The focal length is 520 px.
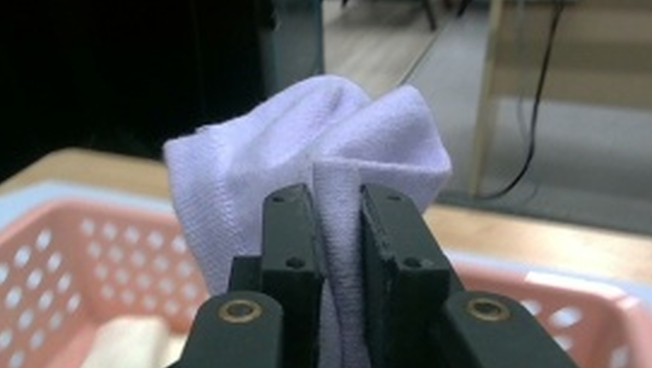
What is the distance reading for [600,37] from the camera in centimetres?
128.6

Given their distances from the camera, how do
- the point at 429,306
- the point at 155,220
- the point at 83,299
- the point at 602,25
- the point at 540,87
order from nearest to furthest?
the point at 429,306, the point at 155,220, the point at 83,299, the point at 602,25, the point at 540,87

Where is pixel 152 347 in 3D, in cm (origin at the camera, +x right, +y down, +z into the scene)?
(-9.0, 8.5, 26.4)

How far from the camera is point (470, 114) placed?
2.18m

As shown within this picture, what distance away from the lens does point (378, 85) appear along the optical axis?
250.8cm

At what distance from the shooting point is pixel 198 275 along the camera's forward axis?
269mm

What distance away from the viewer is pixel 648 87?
51.67 inches

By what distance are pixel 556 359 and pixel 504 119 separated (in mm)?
1642

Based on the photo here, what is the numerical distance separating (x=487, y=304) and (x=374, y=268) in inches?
0.76

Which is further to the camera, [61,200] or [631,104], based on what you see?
[631,104]

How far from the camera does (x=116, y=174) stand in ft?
1.66

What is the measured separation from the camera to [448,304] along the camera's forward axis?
7.5 cm

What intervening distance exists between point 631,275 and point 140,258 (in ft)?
1.04

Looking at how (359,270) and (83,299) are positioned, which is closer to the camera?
(359,270)

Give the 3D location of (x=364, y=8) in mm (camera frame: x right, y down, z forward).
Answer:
(269, -1257, 3823)

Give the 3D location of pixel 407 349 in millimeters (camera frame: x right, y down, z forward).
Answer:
(13, 26, 81)

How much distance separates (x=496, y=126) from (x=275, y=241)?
5.073 ft

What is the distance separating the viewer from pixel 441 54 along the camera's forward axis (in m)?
2.83

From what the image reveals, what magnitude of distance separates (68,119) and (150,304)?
1.40 metres

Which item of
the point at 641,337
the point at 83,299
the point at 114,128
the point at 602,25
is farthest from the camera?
the point at 114,128

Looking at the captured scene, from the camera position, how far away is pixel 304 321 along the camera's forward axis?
0.08m

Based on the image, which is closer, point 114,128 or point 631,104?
point 631,104
